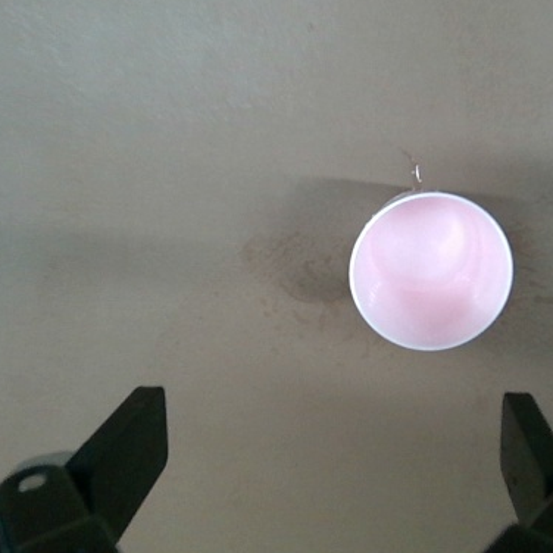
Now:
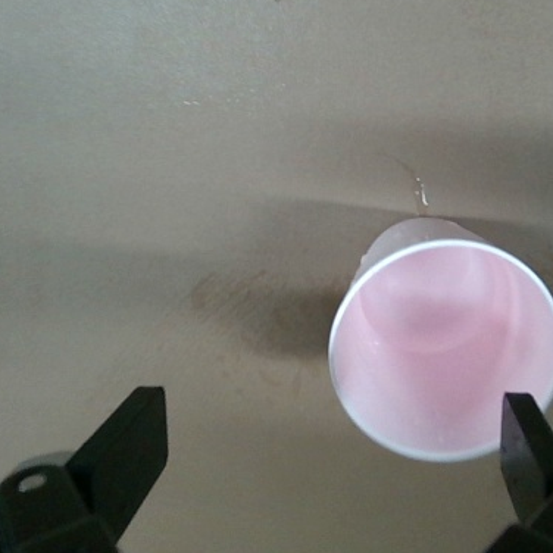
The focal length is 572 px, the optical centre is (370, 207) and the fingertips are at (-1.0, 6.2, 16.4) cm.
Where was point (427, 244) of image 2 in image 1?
[418, 195]
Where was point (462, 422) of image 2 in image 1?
[444, 330]
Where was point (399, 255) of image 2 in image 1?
[396, 204]
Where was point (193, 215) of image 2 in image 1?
[244, 190]
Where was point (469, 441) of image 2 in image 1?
[449, 340]
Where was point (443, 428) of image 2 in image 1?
[430, 333]
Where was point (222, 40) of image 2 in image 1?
[269, 59]
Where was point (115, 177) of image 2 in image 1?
[187, 162]
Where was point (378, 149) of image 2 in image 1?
[384, 138]
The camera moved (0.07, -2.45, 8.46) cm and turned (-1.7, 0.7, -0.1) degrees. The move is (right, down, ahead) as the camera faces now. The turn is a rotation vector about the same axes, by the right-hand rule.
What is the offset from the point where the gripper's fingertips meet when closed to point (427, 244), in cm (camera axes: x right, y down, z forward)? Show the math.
Match in image 1: (418, 195)
Lens distortion: small
With the camera's turn undone = (418, 195) rotated by (1.7, -0.7, 0.1) degrees = (411, 178)
Shift in y = 178 - 244 = -66 px
Pixels from centre = 178 - 207 = -29 px
Depth = (focal length · move down - pixels from centre · move ahead) / shift = (572 · (-2.45) - (-29) · 8.46) / (-66) = (-1401.4 - (-245.34)) / (-66) = -1156.06 / (-66) = 17.5 cm
Right of the camera = (x - centre x) · depth / focal length = (427 - 370) · 17.5 / 572 = 1.7 cm
Down from the camera = (y - centre y) · depth / focal length = (244 - 207) · 17.5 / 572 = 1.1 cm
Offset = (right, down, depth) - fingertips = (1.7, 1.1, 17.5) - (-1.0, 6.2, 16.4) = (2.7, -5.1, 1.1) cm
Would closing now pinch that exact spot? no
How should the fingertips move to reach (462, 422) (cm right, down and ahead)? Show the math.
Match in image 1: (444, 330)
Lens distortion: small
With the camera's turn undone = (444, 330) rotated by (1.7, -0.7, 0.1) degrees = (436, 312)
Shift in y = 312 - 422 = -110 px
Pixels from centre = 312 - 207 = 105 px
Depth = (focal length · move down - pixels from centre · move ahead) / shift = (572 · (-2.45) - 105 · 8.46) / (-110) = (-1401.4 - 888.3) / (-110) = -2289.7 / (-110) = 20.8 cm
Right of the camera = (x - centre x) · depth / focal length = (462 - 370) · 20.8 / 572 = 3.3 cm
Down from the camera = (y - centre y) · depth / focal length = (422 - 207) · 20.8 / 572 = 7.8 cm
Offset = (right, down, depth) - fingertips = (3.3, 7.8, 20.8) - (-1.0, 6.2, 16.4) = (4.3, 1.6, 4.4) cm
Would closing now pinch that exact spot? no
